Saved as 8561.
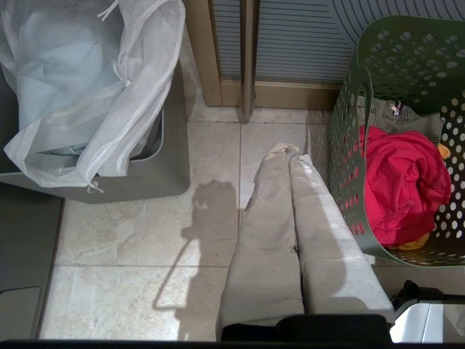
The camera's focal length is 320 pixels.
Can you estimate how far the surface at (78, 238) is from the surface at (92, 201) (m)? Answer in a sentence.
The actual distance between the surface at (92, 201) and the surface at (78, 238) is close to 0.093 meters.

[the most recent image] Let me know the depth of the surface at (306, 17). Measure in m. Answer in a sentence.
From where the picture was taken, the surface at (306, 17) is about 0.505 meters away.

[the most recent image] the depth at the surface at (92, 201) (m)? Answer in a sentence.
The surface at (92, 201) has a depth from the camera of 0.704 meters.

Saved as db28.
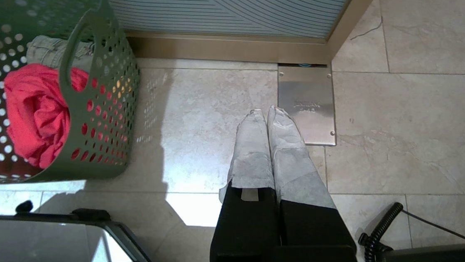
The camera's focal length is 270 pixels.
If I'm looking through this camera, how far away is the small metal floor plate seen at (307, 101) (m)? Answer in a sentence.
From the viewpoint of this photo, the small metal floor plate seen at (307, 101) is 0.702 meters away.

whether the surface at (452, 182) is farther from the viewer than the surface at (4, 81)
yes

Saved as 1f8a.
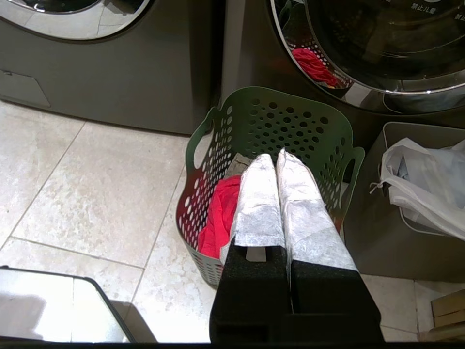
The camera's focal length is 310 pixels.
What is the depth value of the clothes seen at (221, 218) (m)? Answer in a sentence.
The range from the camera to the clothes seen at (221, 218) is 0.663 meters.

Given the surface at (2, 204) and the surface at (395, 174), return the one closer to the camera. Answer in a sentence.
Of the surface at (395, 174) and the surface at (2, 204), the one nearer the lens is the surface at (395, 174).

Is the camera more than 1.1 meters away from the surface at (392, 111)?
no

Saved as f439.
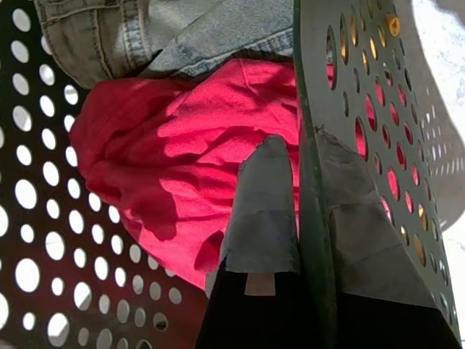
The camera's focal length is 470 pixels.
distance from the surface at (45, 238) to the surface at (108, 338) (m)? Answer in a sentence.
The Euclidean distance from the surface at (45, 238) to the surface at (108, 338) measures 0.064 meters.

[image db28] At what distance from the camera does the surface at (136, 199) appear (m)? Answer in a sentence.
From where the picture was taken, the surface at (136, 199) is about 0.670 meters away.

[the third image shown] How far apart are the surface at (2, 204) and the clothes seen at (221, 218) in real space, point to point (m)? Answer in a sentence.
Measured in 3D, the distance from the surface at (2, 204) to the clothes seen at (221, 218) is 0.582 meters.

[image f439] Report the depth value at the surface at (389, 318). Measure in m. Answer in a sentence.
The estimated depth of the surface at (389, 318) from the camera is 0.075 meters.

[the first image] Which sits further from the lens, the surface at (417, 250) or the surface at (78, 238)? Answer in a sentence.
Between the surface at (78, 238) and the surface at (417, 250), the more distant from the lens is the surface at (78, 238).

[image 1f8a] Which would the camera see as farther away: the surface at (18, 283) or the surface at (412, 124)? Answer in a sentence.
Comparing the surface at (412, 124) and the surface at (18, 283), the more distant object is the surface at (412, 124).

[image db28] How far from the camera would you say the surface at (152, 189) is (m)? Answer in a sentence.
The range from the camera to the surface at (152, 189) is 0.676 meters.

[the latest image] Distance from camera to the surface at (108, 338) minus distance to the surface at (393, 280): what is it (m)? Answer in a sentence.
The depth gap between the surface at (393, 280) and the farther surface at (108, 338) is 0.173 meters.

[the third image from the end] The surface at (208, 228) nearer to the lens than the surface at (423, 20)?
yes

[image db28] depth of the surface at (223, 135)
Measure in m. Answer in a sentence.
The surface at (223, 135) has a depth from the camera of 0.692 meters.

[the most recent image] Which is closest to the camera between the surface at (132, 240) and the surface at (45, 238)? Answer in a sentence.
Looking at the surface at (132, 240) and the surface at (45, 238), the camera sits closer to the surface at (45, 238).

